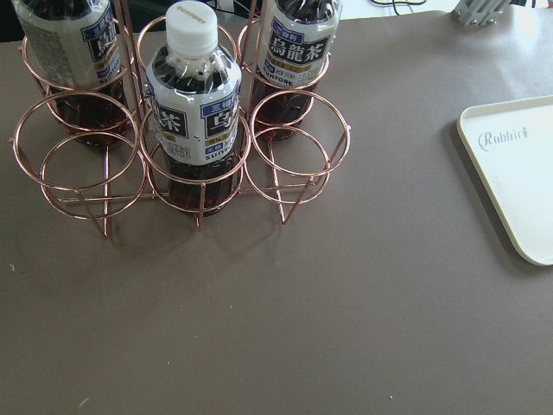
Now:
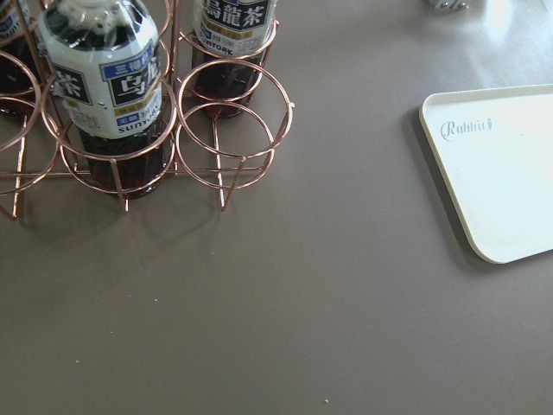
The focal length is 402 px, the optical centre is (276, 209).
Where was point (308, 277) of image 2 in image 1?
[364, 283]
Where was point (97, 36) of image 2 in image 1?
[198, 82]
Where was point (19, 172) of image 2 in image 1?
[107, 197]
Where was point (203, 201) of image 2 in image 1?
[265, 216]
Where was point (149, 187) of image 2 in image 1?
[223, 205]
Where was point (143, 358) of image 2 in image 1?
[222, 359]
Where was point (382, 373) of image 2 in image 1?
[439, 371]
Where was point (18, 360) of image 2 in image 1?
[116, 362]
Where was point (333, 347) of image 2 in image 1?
[392, 347]
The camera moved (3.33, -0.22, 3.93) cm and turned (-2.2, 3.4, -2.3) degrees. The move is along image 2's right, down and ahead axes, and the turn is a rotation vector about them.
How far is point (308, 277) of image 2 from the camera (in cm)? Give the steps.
Same point in image 1: (364, 283)
Lens distortion: small
With the camera's turn undone = (364, 283) rotated by (2.2, -3.4, 2.3) degrees = (336, 269)
Shift in x = 336 − 308 = 28 px
Pixels from centre = 336 − 276 = 60 px
Depth = (focal length × move right − pixels from centre × move ahead) ÷ shift = (402 × 3.33 − 60 × 3.93) ÷ 28 = (1338.66 − 235.8) ÷ 28 = 1102.86 ÷ 28 = 39.4 cm
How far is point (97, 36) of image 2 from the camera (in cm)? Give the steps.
Same point in image 1: (198, 82)
Lens distortion: small
With the camera's turn undone = (198, 82) rotated by (2.2, -3.4, 2.3) degrees = (177, 59)
Shift in x = 177 − 97 = 80 px
Pixels from centre = 177 − 276 = -99 px
Depth = (focal length × move right − pixels from centre × move ahead) ÷ shift = (402 × 3.33 − (-99) × 3.93) ÷ 80 = (1338.66 − (-389.07)) ÷ 80 = 1727.73 ÷ 80 = 21.6 cm
